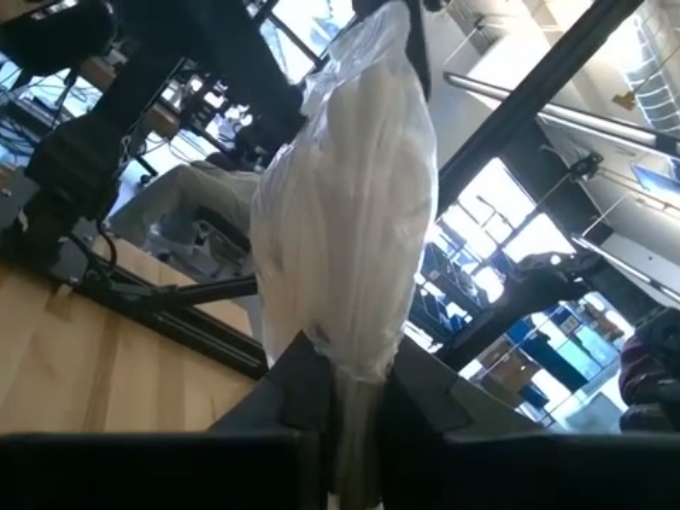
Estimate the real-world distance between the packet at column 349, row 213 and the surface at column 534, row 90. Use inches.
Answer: 23.2 inches
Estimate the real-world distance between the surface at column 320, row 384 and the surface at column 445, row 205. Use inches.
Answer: 23.1 inches
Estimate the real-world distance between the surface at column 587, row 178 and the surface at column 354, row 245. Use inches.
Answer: 223.4 inches
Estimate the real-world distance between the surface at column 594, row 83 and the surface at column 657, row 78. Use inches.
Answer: 26.9 inches
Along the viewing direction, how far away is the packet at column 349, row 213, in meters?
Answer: 0.087 meters
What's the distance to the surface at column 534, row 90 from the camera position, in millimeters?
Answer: 589 millimeters
